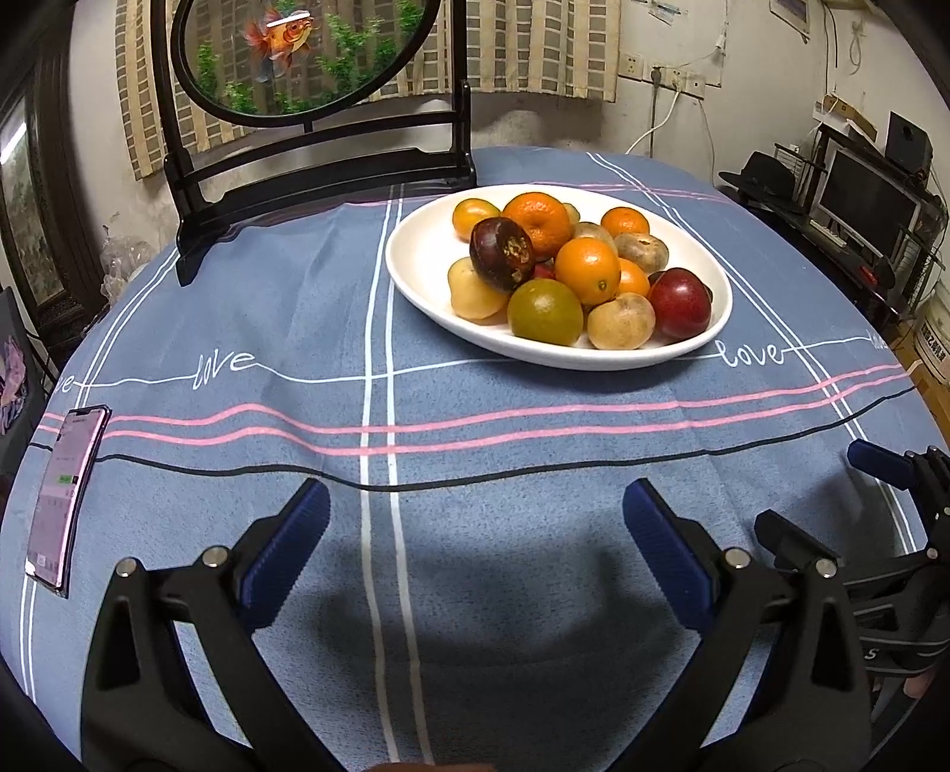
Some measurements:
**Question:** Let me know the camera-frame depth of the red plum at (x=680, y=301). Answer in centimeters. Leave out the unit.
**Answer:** 17.2

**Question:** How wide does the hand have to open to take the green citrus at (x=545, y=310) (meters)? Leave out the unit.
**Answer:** 0.038

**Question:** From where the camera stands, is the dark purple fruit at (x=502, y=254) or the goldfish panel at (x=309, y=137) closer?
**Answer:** dark purple fruit

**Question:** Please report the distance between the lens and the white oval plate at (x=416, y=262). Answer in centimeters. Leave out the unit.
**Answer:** 25.4

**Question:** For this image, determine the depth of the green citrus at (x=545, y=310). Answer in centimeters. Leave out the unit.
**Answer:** 16.9

